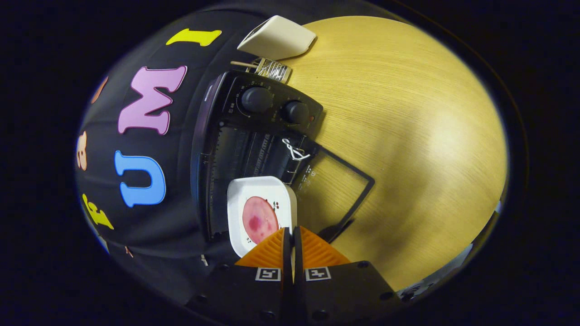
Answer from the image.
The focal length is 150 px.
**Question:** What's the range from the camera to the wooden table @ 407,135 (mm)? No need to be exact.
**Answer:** The photo places the wooden table @ 407,135 at a depth of 164 mm.

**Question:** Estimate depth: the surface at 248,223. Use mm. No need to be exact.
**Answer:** The photo places the surface at 248,223 at a depth of 207 mm.

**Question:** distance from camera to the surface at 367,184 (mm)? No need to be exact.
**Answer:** Along the camera's viewing axis, the surface at 367,184 is 214 mm out.

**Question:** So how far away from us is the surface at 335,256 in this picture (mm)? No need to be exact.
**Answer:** The distance between the lens and the surface at 335,256 is 84 mm.

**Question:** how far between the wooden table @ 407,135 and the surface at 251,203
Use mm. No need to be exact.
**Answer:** distance from the wooden table @ 407,135 to the surface at 251,203 is roughly 257 mm

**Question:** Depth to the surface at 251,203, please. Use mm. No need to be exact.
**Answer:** Seen from the camera, the surface at 251,203 lies at a depth of 206 mm.

